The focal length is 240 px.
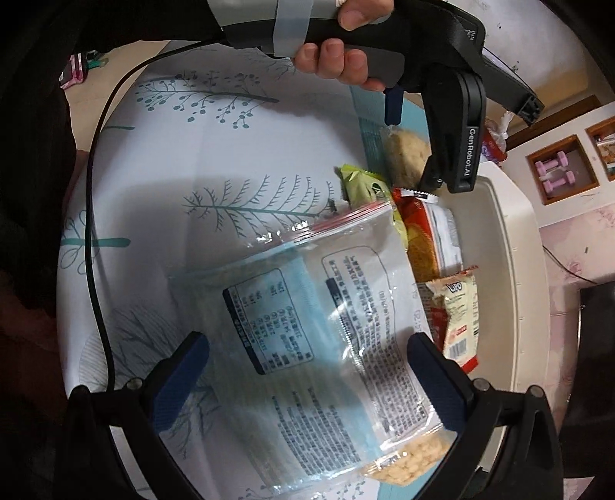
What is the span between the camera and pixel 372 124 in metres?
0.23

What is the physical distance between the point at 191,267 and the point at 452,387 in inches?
5.83

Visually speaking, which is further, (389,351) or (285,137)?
(285,137)

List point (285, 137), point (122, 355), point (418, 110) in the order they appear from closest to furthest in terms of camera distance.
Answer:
point (122, 355), point (285, 137), point (418, 110)

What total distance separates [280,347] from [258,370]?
0.74 inches

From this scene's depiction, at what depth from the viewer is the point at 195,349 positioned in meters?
0.10

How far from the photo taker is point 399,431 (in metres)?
0.11

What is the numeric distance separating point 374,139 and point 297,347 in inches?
8.93

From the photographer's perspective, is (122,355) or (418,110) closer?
(122,355)

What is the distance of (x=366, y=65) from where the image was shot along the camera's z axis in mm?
105

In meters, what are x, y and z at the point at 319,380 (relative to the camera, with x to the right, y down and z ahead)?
(0.006, 0.059, 0.109)

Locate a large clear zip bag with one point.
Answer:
[327,327]

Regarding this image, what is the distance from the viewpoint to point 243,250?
0.484 ft

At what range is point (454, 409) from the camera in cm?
6.2

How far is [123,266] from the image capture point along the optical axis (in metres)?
0.11

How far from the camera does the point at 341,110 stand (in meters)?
0.22

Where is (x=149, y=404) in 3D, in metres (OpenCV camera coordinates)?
(-0.053, 0.047, 0.055)

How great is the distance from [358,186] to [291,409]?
0.551 ft
